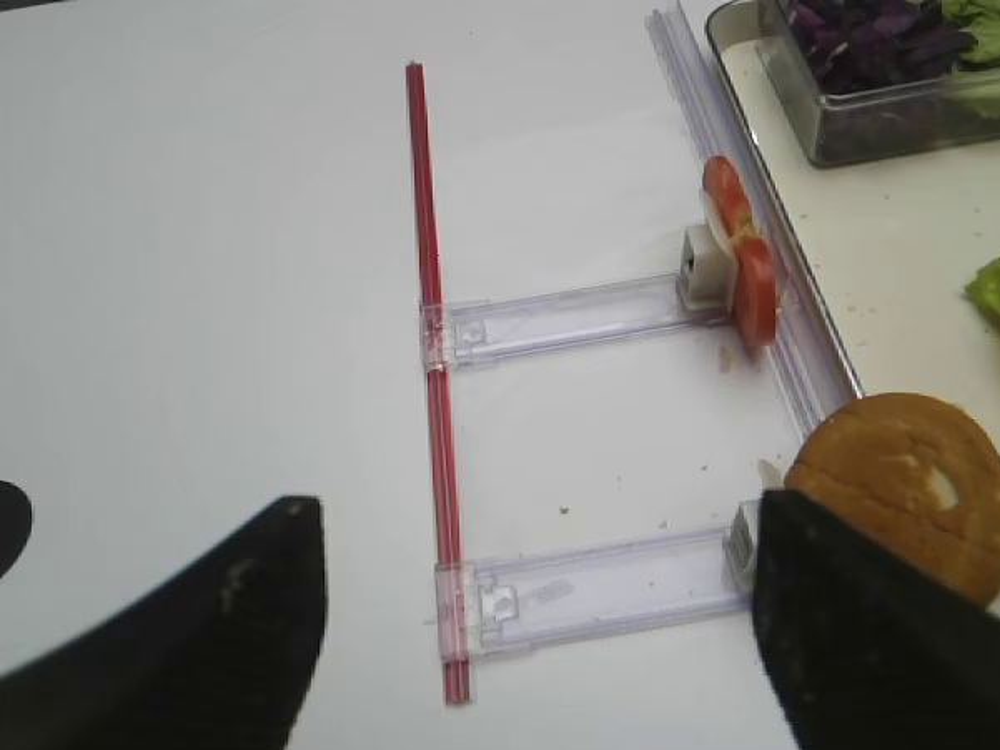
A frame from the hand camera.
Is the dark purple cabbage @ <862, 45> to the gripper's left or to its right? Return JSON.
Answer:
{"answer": "right"}
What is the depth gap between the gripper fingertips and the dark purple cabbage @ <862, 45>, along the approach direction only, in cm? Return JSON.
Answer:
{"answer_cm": 40.0}
